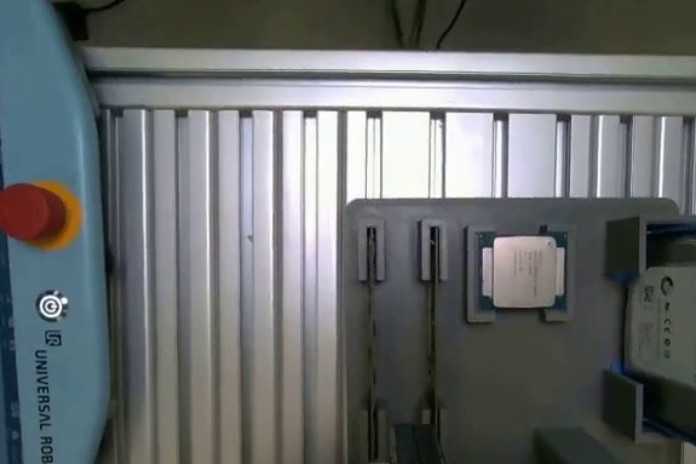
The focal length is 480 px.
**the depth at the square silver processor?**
about 28.1 cm

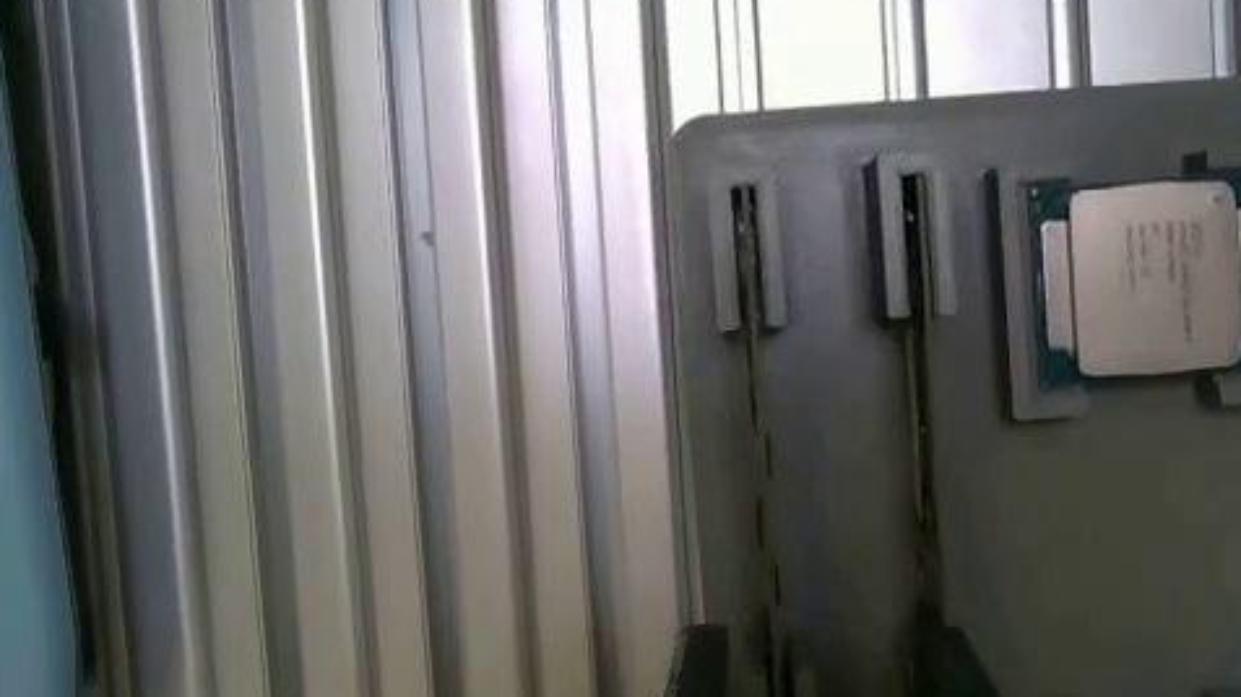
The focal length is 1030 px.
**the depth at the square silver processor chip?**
about 22.6 cm

